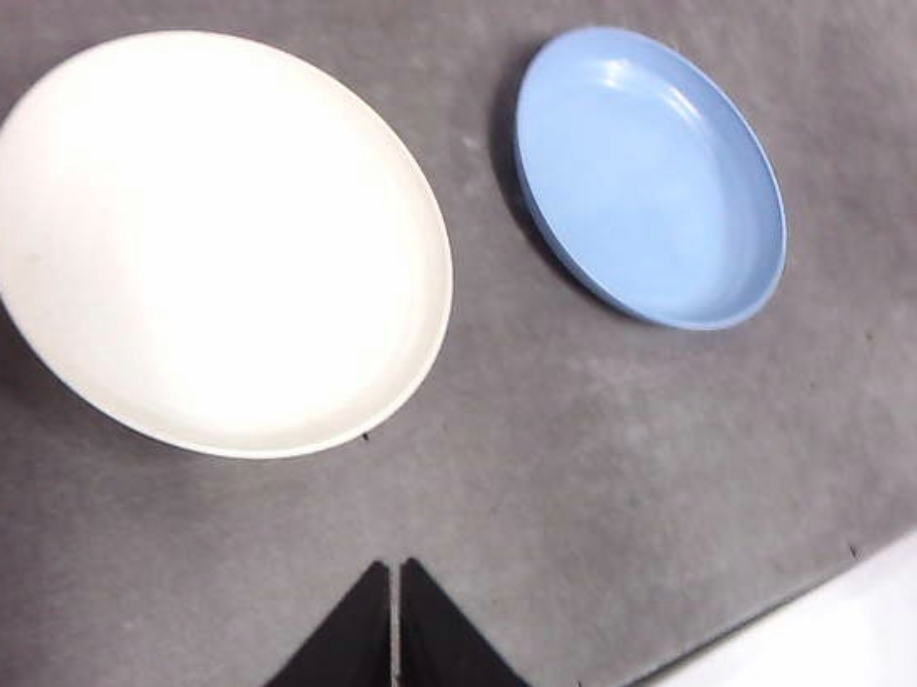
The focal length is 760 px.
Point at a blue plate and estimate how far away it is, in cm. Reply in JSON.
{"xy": [651, 175], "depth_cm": 48.5}
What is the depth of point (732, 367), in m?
0.47
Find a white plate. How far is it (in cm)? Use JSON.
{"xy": [219, 239], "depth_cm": 34.7}
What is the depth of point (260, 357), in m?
0.34
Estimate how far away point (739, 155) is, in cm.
50.9
